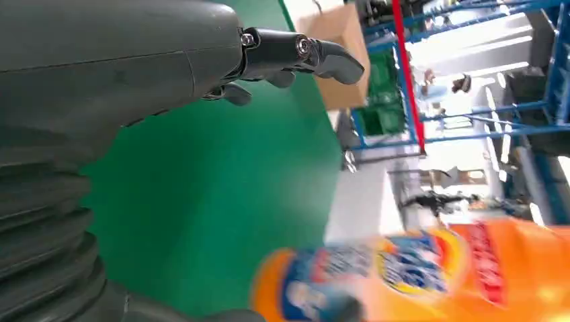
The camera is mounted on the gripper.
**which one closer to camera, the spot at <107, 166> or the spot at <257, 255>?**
The spot at <107, 166>

